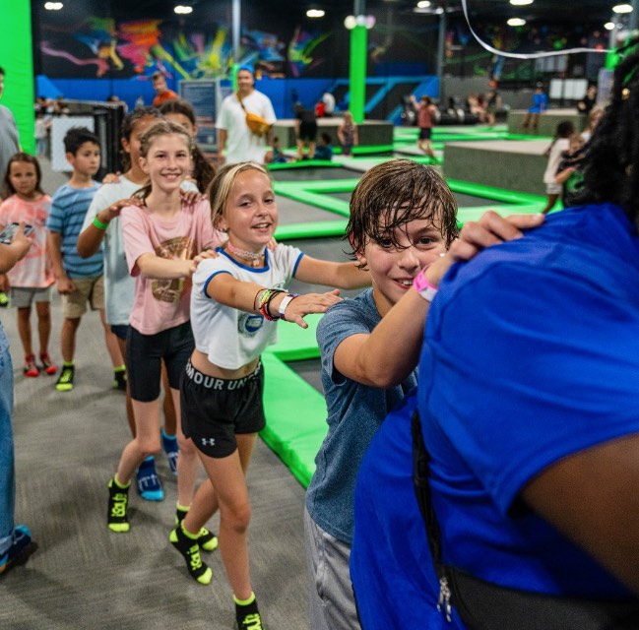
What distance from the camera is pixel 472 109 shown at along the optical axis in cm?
2473

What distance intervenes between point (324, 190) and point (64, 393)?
696cm

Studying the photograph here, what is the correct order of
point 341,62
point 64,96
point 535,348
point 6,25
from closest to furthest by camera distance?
point 535,348 < point 6,25 < point 64,96 < point 341,62

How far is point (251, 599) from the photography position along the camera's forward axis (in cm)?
225

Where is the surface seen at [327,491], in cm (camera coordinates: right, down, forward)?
(1, 31, 135)

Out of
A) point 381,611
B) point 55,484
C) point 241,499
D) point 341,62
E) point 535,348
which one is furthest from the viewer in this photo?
point 341,62

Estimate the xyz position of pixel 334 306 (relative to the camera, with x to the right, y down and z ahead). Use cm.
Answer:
(3, -1, 131)

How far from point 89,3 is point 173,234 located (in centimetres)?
2413

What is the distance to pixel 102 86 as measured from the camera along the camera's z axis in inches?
958

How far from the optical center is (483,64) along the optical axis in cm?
3070

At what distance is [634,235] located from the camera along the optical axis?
2.37ft

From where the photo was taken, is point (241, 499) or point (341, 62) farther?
point (341, 62)

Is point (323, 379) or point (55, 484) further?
point (55, 484)

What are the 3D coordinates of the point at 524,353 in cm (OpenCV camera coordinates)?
(17, 3, 63)

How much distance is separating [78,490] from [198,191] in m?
1.35

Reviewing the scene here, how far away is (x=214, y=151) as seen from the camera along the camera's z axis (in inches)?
401

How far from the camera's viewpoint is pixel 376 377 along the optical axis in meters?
0.98

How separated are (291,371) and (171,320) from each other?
142 cm

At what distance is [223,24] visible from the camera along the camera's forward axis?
26188mm

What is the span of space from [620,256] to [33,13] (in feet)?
84.2

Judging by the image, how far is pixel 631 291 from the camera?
0.67 m

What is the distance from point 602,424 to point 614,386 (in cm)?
3

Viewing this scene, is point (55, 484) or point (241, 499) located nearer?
point (241, 499)
